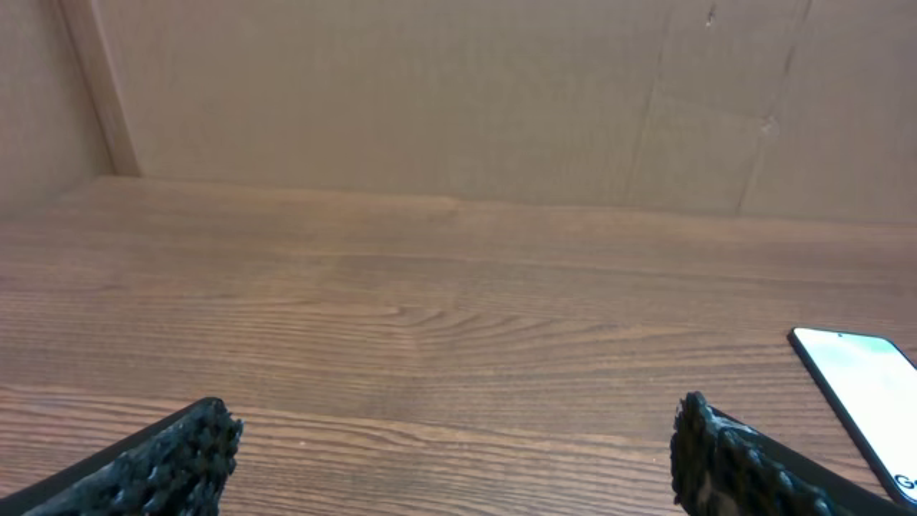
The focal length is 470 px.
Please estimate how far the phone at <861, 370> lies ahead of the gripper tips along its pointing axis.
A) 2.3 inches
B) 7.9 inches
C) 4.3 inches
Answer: B
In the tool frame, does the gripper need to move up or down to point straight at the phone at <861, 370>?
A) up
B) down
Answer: B
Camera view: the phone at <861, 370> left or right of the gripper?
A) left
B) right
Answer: B
